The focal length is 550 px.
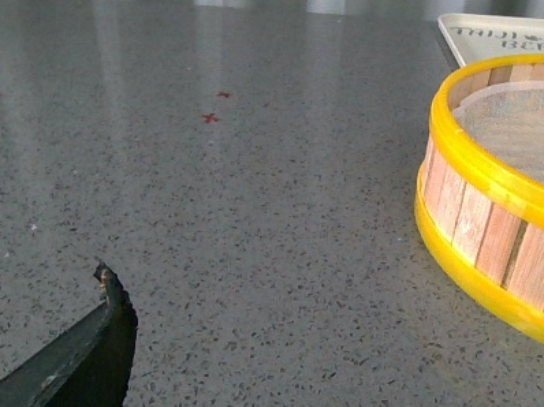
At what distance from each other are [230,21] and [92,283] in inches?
19.07

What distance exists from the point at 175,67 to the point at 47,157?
0.188 m

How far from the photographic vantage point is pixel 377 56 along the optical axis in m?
0.560

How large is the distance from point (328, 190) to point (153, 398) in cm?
16.8

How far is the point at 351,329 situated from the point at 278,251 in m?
0.063

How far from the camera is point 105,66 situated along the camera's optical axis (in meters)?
0.519

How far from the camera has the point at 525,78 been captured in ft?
1.154

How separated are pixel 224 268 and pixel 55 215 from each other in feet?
0.352

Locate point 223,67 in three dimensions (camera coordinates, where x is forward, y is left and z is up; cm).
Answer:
(51.8, 4.5, 12.8)

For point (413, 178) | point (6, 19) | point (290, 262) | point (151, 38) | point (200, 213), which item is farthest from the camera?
point (6, 19)

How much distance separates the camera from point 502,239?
8.91 inches

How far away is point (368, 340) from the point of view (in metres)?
0.230

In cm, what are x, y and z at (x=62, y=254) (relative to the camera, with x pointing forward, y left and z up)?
(27.9, 10.4, -2.6)

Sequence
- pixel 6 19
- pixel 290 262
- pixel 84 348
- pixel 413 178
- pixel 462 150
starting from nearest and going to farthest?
1. pixel 84 348
2. pixel 462 150
3. pixel 290 262
4. pixel 413 178
5. pixel 6 19

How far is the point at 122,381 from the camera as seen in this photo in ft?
0.309

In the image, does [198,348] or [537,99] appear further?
[537,99]

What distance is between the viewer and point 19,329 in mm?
237

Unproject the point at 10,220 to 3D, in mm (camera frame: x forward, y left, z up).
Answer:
(305, 141, -9)

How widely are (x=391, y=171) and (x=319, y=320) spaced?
0.145 meters

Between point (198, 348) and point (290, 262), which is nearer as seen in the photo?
point (198, 348)

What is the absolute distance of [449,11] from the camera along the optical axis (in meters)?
0.693

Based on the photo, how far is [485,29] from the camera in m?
0.661

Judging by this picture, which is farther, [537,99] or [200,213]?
[537,99]
